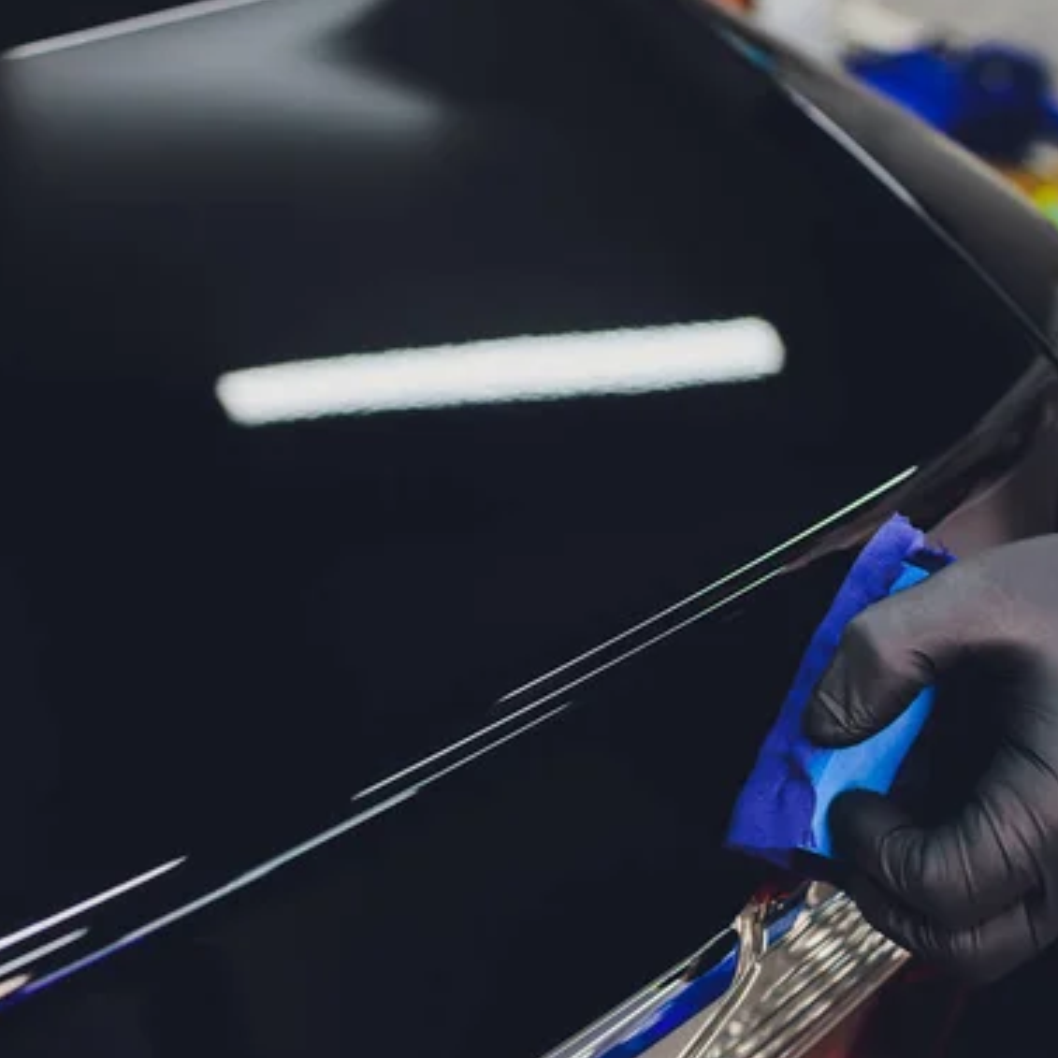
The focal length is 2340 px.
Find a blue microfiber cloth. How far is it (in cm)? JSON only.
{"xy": [823, 770], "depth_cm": 54.5}
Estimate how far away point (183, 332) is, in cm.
55.4
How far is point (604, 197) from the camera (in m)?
0.610
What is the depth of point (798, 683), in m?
0.561
